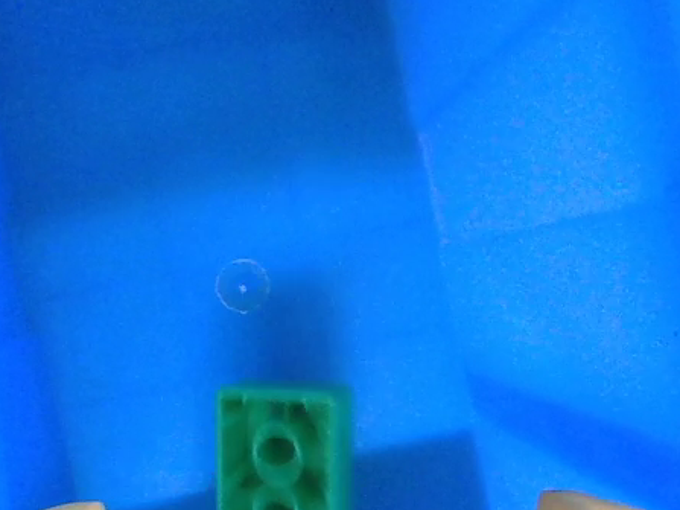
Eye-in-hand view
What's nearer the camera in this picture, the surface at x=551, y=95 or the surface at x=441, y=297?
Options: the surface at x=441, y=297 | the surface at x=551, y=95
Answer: the surface at x=551, y=95
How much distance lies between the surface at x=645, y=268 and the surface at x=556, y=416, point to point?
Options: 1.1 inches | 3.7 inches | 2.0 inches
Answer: 2.0 inches
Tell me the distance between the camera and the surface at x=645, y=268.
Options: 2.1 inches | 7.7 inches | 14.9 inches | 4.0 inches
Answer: 4.0 inches
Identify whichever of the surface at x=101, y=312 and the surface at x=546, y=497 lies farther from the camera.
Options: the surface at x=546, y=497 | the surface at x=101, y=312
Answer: the surface at x=101, y=312
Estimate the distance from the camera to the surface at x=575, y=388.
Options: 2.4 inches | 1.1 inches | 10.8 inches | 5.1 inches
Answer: 5.1 inches
